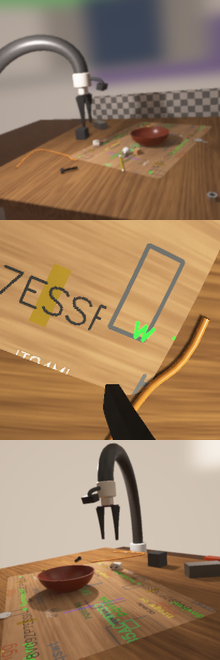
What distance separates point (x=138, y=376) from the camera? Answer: around 27.1 centimeters
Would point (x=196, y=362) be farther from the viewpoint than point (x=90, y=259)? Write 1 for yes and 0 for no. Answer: 1
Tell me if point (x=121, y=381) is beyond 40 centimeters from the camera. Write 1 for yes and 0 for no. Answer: 0
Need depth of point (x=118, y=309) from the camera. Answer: around 25.1 centimeters
